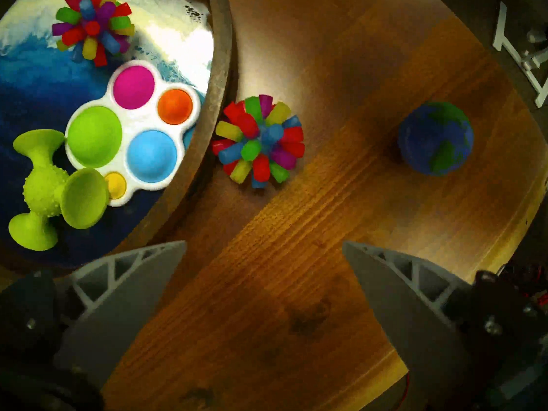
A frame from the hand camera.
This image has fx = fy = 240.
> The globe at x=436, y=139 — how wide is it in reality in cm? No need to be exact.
Around 6 centimetres across.
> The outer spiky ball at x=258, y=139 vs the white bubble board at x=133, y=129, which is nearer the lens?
Closer: the outer spiky ball
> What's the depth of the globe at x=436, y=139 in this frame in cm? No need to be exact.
Depth: 17 centimetres.
